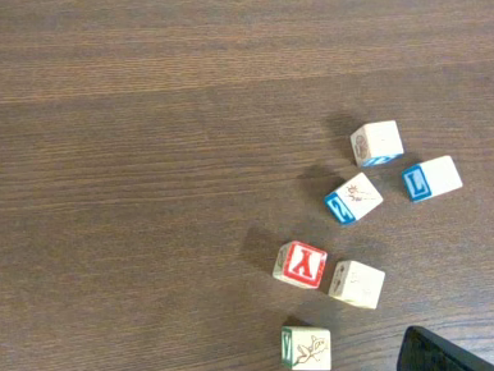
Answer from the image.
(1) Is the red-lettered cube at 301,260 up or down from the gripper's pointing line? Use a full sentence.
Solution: To aim directly at the red-lettered cube at 301,260, the end effector must shift, in its own frame, down.
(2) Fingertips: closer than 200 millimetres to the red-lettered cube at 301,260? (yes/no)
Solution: No.
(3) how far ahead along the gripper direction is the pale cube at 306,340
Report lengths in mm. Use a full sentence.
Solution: The pale cube at 306,340 lies ahead of the gripper tips, along the gripper axis, by 170 millimetres.
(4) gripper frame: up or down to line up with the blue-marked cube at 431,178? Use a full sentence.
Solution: To aim directly at the blue-marked cube at 431,178, the end effector must shift, in its own frame, down.
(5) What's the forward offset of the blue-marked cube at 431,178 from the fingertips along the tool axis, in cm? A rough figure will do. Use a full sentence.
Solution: Ignoring sideways offset, the blue-marked cube at 431,178 is ahead of the fingertips along the gripper's axis by 26 centimetres.
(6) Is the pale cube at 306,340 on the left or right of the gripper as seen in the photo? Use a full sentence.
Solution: Measured against the claw, the pale cube at 306,340 lies right.
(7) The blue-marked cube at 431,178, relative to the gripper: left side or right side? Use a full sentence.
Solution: Compared with the jaws, the blue-marked cube at 431,178 is off to the right.
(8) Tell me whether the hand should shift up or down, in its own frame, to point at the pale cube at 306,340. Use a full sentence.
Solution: To aim directly at the pale cube at 306,340, the end effector must shift, in its own frame, down.
